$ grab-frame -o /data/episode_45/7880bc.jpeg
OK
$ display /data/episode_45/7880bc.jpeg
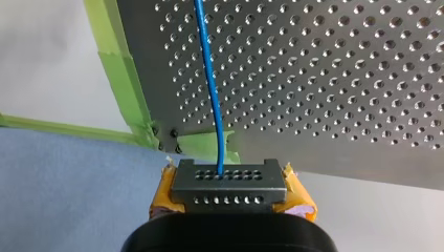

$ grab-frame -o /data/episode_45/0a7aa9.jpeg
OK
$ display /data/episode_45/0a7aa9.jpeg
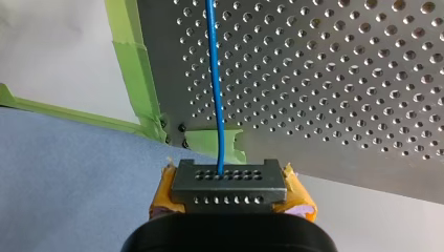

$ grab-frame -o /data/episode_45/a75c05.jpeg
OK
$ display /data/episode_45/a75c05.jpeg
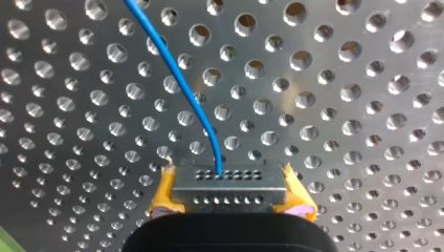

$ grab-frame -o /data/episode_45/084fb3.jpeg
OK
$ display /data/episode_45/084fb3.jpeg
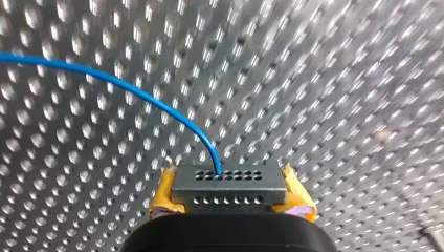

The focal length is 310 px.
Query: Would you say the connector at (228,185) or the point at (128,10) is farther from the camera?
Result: point at (128,10)
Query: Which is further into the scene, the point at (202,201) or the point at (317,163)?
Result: point at (317,163)
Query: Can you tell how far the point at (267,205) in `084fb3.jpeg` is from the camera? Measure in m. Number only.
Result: 0.115
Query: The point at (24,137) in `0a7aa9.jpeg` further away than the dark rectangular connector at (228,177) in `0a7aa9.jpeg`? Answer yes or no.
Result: yes
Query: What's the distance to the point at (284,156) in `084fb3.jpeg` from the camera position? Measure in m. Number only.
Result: 0.258
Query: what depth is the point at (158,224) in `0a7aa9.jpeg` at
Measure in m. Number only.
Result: 0.082
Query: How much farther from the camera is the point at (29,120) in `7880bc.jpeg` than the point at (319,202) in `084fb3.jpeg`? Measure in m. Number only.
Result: 0.216
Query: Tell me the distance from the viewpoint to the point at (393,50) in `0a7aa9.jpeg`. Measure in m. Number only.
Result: 0.268
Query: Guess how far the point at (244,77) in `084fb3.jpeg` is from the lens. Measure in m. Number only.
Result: 0.219
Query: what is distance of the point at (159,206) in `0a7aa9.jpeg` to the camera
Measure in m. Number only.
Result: 0.112
